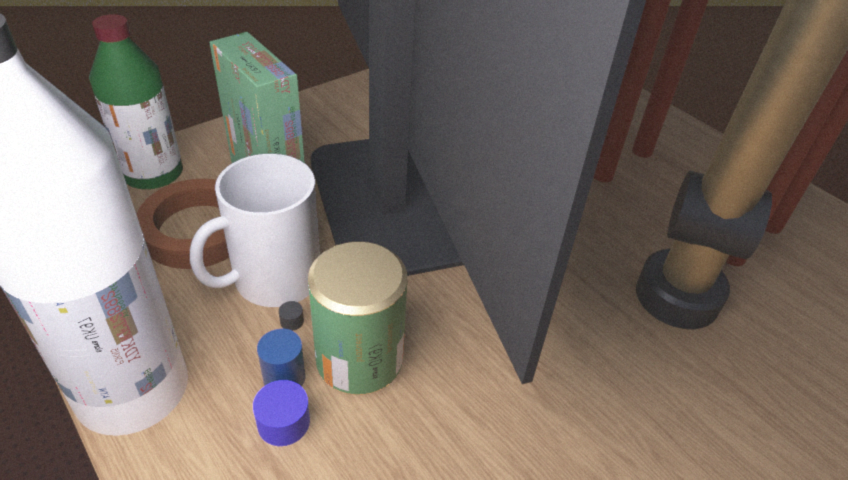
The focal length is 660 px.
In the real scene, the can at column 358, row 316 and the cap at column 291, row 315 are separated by 0.129m, point to point.
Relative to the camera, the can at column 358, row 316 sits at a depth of 0.468m.
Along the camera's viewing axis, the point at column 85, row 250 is 0.384m out.
